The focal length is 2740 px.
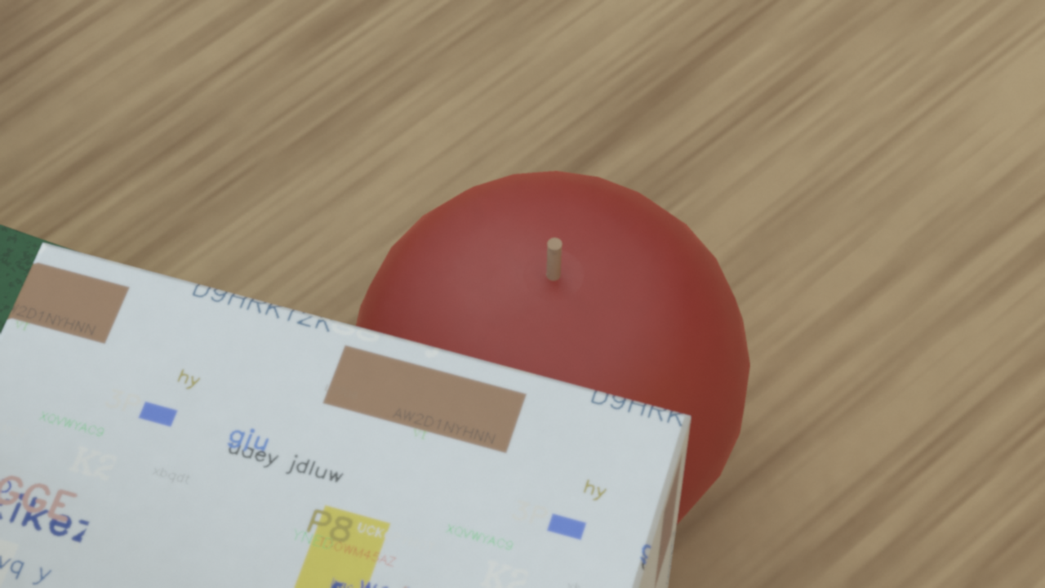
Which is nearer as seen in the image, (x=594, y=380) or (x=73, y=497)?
(x=73, y=497)

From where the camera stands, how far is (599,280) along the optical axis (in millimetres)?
481

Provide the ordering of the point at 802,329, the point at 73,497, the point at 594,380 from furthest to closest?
the point at 802,329 > the point at 594,380 > the point at 73,497

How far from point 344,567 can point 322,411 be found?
0.078 ft

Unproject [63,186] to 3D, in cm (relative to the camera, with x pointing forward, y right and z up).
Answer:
(57.1, -9.5, 2.2)

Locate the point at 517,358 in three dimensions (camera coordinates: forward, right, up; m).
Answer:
(0.475, -0.001, -0.011)

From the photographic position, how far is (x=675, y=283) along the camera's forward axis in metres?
0.487

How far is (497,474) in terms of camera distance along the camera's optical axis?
373 millimetres

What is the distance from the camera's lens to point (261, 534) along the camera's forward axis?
0.368 meters

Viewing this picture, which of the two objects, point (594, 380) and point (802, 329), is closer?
point (594, 380)

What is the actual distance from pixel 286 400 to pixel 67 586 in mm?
40

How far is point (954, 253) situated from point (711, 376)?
9.8cm

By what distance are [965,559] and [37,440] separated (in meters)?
0.219

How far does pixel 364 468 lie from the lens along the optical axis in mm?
373

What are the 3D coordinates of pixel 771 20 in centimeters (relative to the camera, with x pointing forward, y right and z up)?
(59.5, 5.4, 5.9)

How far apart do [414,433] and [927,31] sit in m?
0.252

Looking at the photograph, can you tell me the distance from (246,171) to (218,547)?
8.48 inches

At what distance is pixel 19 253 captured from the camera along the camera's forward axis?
20.85 inches

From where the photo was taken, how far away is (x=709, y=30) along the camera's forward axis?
59.3cm

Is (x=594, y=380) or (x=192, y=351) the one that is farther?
(x=594, y=380)

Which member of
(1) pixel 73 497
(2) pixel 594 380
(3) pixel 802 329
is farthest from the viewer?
(3) pixel 802 329

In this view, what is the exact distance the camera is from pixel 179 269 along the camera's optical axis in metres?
0.561

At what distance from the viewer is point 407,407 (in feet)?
1.240
